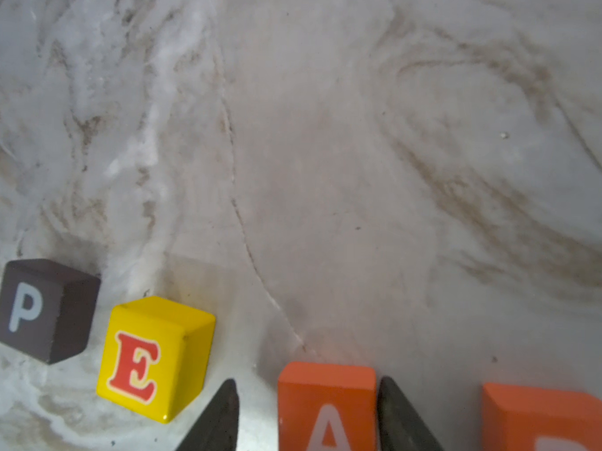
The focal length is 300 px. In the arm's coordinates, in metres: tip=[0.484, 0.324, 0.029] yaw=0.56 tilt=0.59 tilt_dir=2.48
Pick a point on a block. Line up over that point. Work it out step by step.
Block: at (328, 426)
Going straight down, the gripper lands at: (310, 394)
Offset right in the image ≈ 0.007 m
Offset up in the image ≈ -0.004 m
Image right, in the arm's axes = (cos(yaw), sin(yaw)) = (cos(0.56), sin(0.56)) = (0.847, 0.531)
Image up, in the arm's axes = (-sin(yaw), cos(yaw)) = (-0.531, 0.847)
Move = offset right × image right + offset up × image up = 0.007 × (0.847, 0.531) + (-0.004) × (-0.531, 0.847) = (0.008, 0.000) m
Goal = tip + move = (0.484, 0.324) + (0.008, 0.000) = (0.492, 0.324) m
Length of the move = √(0.008² + 0.000²) = 0.008 m
Lined up already (within 0.02 m)? 0.008 < 0.02, so yes
